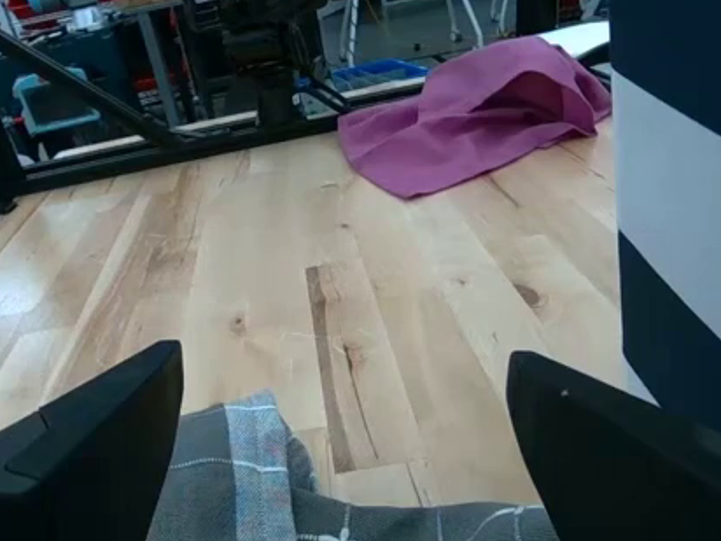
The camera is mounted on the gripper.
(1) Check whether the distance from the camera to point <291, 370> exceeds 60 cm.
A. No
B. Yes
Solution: A.
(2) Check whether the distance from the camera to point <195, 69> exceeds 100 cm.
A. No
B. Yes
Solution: B.
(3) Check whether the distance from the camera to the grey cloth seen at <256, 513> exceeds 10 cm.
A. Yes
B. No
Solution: A.
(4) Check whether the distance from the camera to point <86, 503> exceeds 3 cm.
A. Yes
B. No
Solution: A.
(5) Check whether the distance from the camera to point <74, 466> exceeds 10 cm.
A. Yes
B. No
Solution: B.
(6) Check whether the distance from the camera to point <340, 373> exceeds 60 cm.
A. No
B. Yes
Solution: A.
